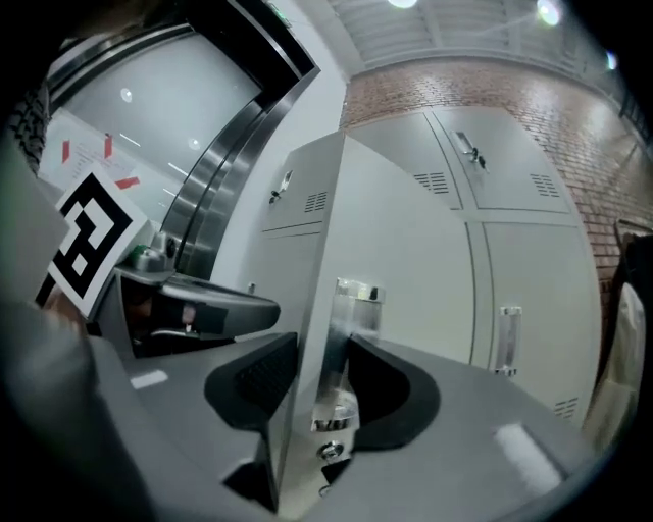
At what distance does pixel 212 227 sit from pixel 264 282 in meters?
0.23

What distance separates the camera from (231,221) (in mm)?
451

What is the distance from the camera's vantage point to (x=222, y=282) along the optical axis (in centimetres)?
42.7

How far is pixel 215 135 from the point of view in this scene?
507 mm

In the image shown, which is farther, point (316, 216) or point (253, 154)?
point (253, 154)

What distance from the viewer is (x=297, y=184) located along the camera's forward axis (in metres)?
0.49

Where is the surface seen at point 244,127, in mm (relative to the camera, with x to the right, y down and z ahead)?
(-445, -716, 617)

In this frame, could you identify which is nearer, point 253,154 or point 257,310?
point 257,310

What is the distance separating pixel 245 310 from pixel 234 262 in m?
0.43

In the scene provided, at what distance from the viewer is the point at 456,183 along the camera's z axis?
0.780 ft

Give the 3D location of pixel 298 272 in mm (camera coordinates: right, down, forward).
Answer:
(-67, 29, 358)

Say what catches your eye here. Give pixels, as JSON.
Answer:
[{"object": "door panel", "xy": [312, 255]}]

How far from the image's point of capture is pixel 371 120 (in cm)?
42.9

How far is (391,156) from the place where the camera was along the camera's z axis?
33.8cm

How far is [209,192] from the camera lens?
499 mm

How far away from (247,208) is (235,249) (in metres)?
0.15

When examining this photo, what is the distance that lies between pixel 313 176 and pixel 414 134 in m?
0.33
